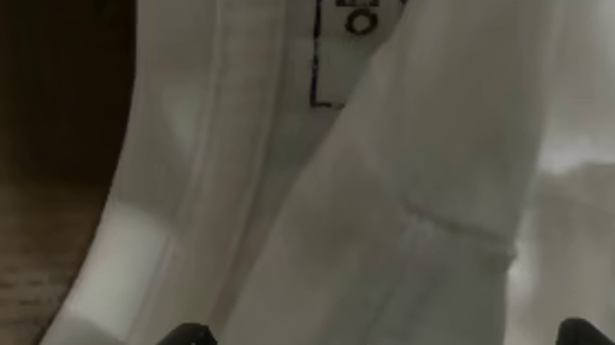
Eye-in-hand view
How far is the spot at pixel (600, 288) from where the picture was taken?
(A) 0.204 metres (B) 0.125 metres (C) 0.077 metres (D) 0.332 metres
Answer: (B)
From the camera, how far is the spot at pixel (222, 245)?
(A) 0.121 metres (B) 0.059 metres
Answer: (A)
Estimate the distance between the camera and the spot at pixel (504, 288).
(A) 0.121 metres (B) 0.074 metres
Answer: (A)
